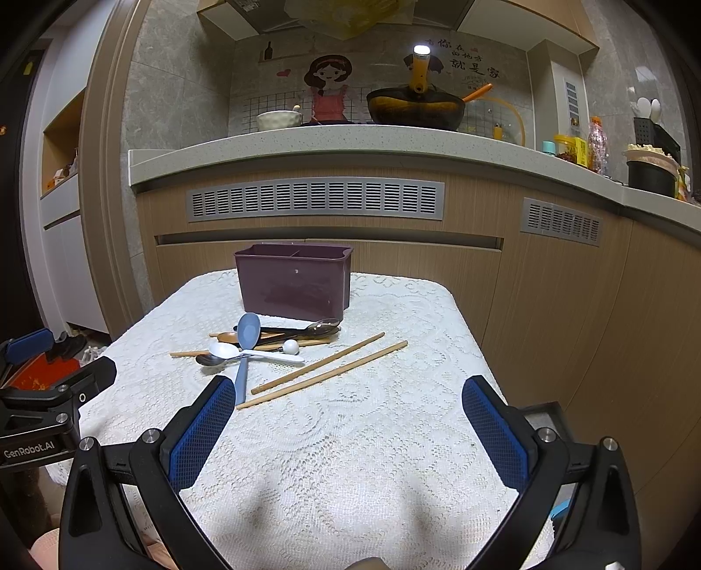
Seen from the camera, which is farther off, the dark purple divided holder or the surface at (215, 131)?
the surface at (215, 131)
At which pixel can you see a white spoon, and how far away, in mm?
(245, 353), 328 millimeters
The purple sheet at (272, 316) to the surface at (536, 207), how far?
I don't see the purple sheet anywhere in the frame.
